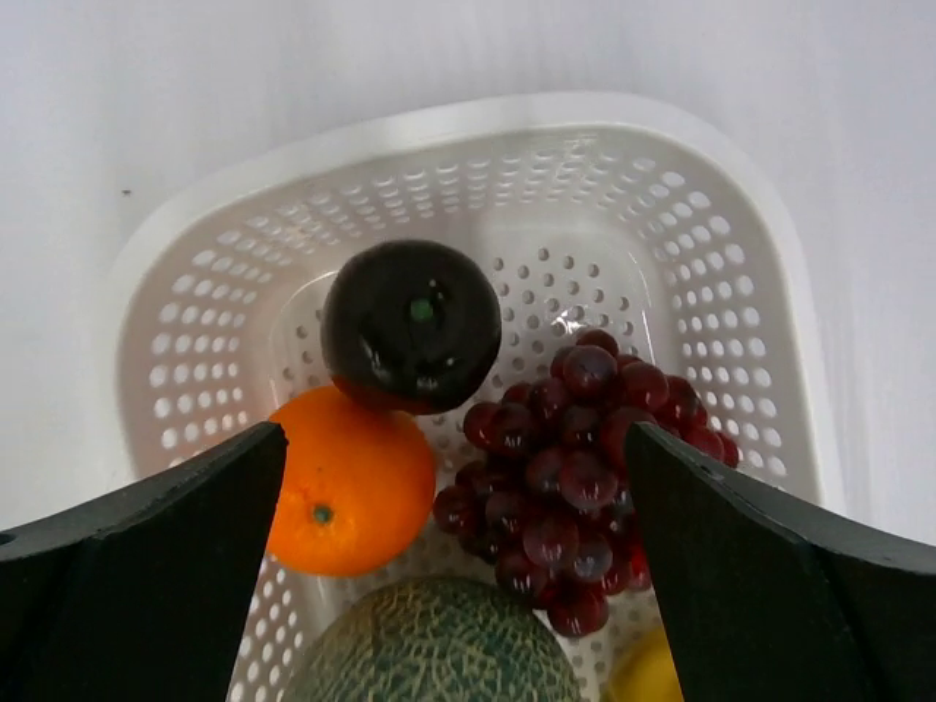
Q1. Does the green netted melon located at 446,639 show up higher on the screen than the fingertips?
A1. Nope

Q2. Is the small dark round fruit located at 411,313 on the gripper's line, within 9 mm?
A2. Nope

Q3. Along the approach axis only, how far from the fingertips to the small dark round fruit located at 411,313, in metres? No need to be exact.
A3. 0.06

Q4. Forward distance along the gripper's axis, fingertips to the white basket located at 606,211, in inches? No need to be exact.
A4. 5

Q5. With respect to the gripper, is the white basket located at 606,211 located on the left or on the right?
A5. right

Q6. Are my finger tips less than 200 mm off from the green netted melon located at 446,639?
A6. Yep

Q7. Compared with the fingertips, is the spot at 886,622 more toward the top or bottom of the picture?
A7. Bottom

